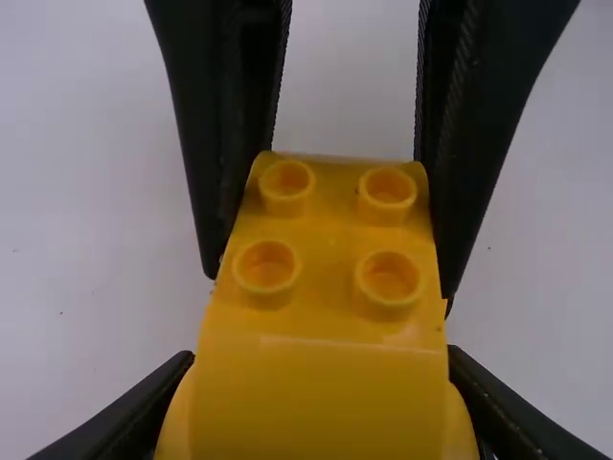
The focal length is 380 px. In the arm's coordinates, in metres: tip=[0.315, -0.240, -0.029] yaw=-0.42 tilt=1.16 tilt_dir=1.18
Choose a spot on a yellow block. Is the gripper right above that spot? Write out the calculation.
Yellow block: pixel (320, 364)
Where the gripper would land: (316, 369)
Offset right in the picture ≈ 0.003 m
Offset up in the picture ≈ -0.014 m
Picture right, in the arm's axes = (cos(yaw), sin(yaw)) = (cos(-0.42), sin(-0.42)) = (0.913, -0.408)
Picture up, in the arm's axes = (-sin(yaw), cos(yaw)) = (0.408, 0.913)
Move = offset right × picture right + offset up × picture up = 0.003 × (0.913, -0.408) + (-0.014) × (0.408, 0.913) = (-0.003, -0.014) m
New position = tip + move = (0.315, -0.240) + (-0.003, -0.014) = (0.312, -0.254) m
Distance to move = √((-0.003)² + (-0.014)²) = 0.014 m
Lined up (within 0.02 m)? 0.014 < 0.02, so yes
